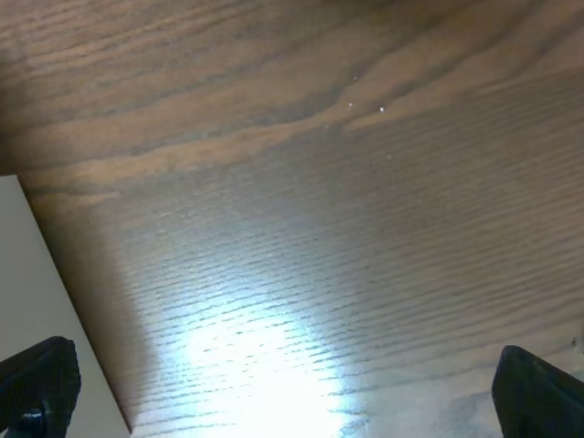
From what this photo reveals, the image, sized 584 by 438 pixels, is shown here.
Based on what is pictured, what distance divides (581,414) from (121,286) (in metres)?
0.253

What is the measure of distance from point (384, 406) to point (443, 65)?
21.1 centimetres

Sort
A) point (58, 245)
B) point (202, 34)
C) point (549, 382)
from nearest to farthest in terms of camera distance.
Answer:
point (549, 382) < point (202, 34) < point (58, 245)

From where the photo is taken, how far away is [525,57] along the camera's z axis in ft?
0.792

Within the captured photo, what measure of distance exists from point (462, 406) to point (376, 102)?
198 mm

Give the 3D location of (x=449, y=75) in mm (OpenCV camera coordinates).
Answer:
(87, -80, 244)

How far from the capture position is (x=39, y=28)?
243 millimetres

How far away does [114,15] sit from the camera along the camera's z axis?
24.1cm

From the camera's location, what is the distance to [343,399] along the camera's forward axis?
281 millimetres

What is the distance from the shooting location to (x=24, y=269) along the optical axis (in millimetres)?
239

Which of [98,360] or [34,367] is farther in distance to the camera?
[98,360]

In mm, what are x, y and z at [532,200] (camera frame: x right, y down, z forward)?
(139, -11, 256)

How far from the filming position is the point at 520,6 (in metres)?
0.237

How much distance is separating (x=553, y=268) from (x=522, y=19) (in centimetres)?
14.3

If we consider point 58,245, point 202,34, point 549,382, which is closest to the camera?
point 549,382

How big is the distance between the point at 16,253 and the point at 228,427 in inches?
6.71

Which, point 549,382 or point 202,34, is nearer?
point 549,382

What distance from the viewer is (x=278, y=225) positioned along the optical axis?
262 mm

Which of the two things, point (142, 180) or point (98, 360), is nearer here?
point (142, 180)

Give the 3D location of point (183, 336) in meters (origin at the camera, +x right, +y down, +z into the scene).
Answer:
(-0.070, 0.075, 0.276)

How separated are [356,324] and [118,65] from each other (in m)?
0.209

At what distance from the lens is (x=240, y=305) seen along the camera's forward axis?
0.889ft

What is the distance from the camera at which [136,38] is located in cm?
24.4
